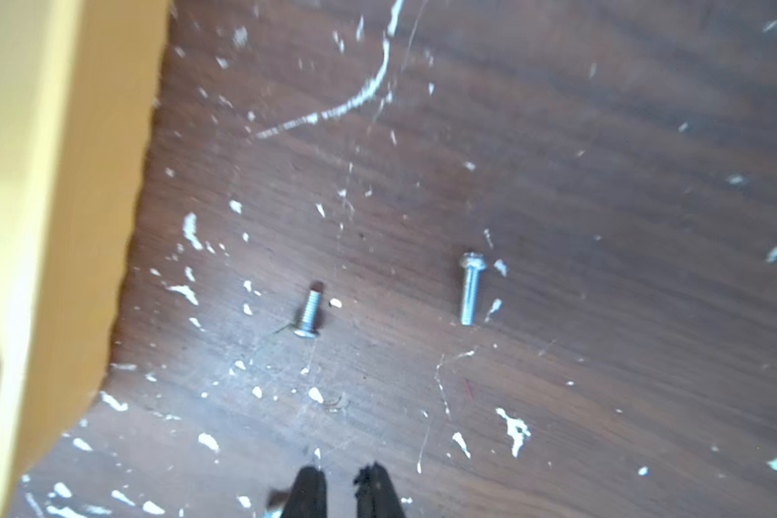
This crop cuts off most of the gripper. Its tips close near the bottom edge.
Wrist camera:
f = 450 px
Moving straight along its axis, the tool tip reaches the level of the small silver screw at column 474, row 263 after 75 mm.
